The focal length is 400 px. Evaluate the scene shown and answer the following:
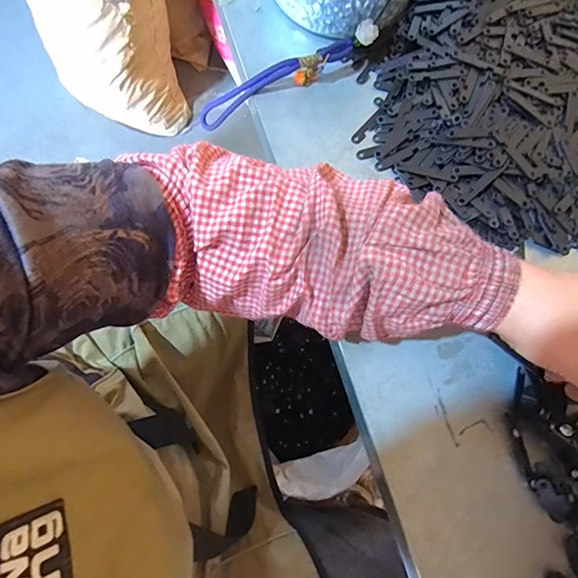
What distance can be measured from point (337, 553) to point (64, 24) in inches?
49.64

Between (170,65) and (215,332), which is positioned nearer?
(215,332)

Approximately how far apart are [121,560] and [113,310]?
138mm

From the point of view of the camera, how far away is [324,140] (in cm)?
35.5

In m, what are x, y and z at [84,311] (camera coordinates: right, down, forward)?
(-0.109, 0.012, 0.216)

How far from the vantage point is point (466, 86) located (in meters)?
0.354

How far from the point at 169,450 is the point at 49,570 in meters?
0.228

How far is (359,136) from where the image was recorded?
35.7 cm

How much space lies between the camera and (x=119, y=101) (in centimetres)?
115.2

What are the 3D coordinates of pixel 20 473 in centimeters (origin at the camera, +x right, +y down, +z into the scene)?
(-12.3, 8.5, 18.5)

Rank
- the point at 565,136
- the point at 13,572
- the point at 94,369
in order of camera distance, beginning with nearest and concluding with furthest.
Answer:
the point at 13,572, the point at 565,136, the point at 94,369

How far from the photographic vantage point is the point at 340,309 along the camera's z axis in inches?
9.82

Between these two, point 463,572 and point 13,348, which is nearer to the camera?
point 13,348

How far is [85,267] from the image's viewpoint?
8.04 inches

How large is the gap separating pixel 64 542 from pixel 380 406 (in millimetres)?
210

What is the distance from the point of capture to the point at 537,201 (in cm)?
33.8

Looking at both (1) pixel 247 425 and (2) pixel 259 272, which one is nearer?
(2) pixel 259 272

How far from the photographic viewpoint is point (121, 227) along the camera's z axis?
219 mm

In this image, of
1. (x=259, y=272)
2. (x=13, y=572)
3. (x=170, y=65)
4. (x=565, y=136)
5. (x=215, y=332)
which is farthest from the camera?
(x=170, y=65)

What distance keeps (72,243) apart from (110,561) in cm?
17.1

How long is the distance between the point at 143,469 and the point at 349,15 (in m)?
0.400

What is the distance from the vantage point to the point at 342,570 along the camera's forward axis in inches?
17.62

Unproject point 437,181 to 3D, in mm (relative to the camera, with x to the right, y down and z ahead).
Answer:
(124, -90, 339)
